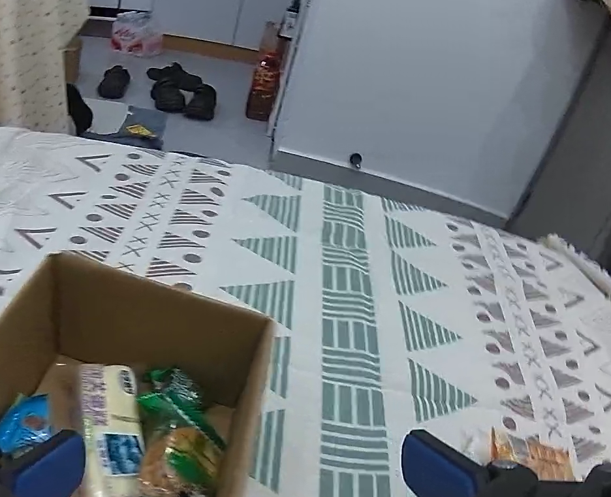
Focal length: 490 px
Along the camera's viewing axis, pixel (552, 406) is 44.9 centimetres out.
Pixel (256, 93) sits 189.8 centimetres from the camera.
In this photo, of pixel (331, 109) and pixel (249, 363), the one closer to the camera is pixel (249, 363).
